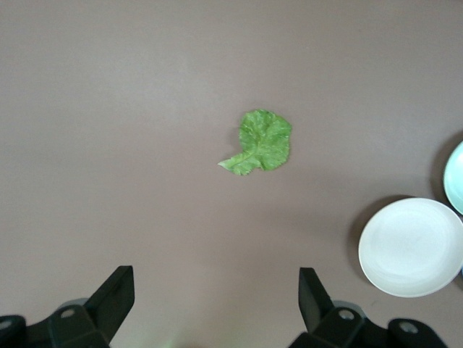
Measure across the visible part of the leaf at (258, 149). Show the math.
Actual span ≈ 14.2 cm
Endpoints: (246, 174), (277, 115)
Apparent span = sqrt((277 - 246)^2 + (174 - 115)^2) = 67 px
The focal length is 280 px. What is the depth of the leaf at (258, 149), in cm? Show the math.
Distance from the camera = focal length * actual span / apparent span = 280 * 14.2 / 67 = 59.3 cm
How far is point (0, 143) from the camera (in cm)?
64.3
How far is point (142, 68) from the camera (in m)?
0.60
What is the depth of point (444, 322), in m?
0.65
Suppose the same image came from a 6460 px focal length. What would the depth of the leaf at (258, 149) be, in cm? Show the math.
Distance from the camera = focal length * actual span / apparent span = 6460 * 14.2 / 67 = 1369.1 cm
